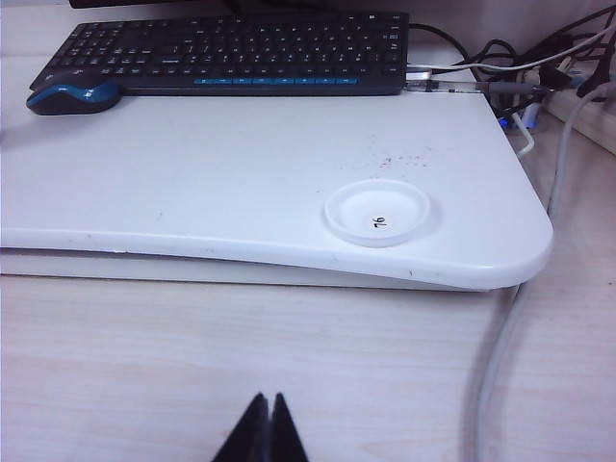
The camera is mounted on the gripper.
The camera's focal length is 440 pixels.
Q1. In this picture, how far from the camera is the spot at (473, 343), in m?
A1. 0.278 m

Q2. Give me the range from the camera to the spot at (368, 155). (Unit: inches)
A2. 14.2 in

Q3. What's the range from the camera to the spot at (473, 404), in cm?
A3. 24.7 cm

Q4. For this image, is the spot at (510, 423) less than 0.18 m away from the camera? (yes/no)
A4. No

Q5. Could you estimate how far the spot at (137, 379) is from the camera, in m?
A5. 0.272 m

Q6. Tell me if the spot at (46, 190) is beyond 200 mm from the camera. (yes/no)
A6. Yes

